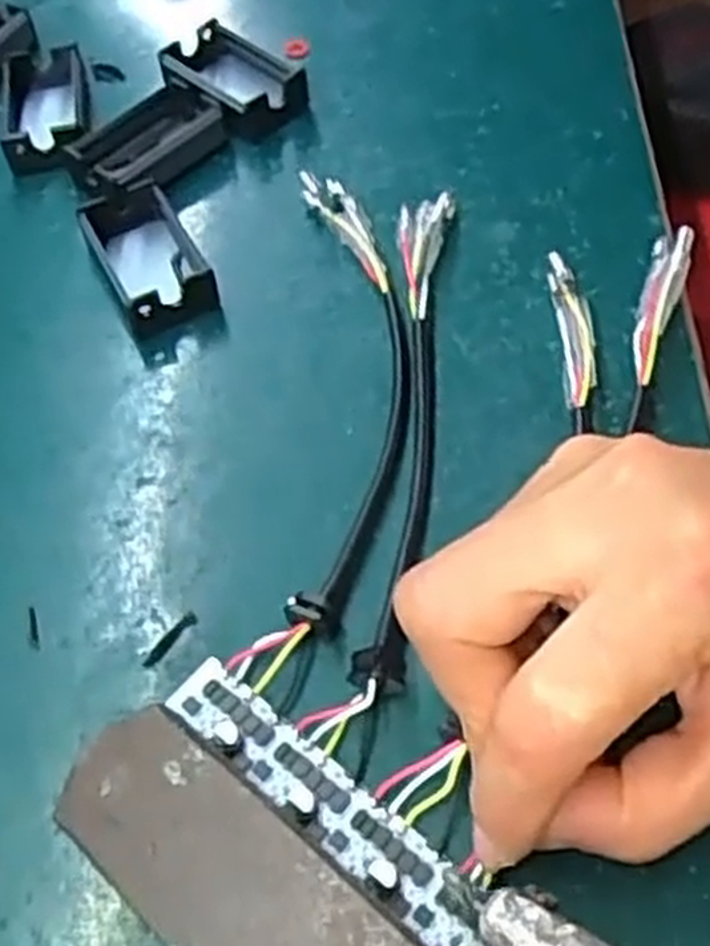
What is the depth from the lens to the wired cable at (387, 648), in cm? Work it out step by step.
Edge pixels: (450, 193), (335, 753)
Real size parallel to the image plane ≈ 16.2 cm
Size in pixels = √((450 − 335)² + (753 − 193)²) = 572 px
Focal length ≈ 1070 px
Distance from the camera = focal length × real size / size in pixels = 1070 × 16.2 / 572 = 30.3 cm
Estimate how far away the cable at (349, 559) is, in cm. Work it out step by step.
Edge pixels: (356, 204), (284, 714)
Real size parallel to the image plane ≈ 15.1 cm
Size in pixels = √((356 − 284)² + (714 − 204)²) = 515 px
Distance from the camera = focal length × real size / size in pixels = 1070 × 15.1 / 515 = 31.4 cm
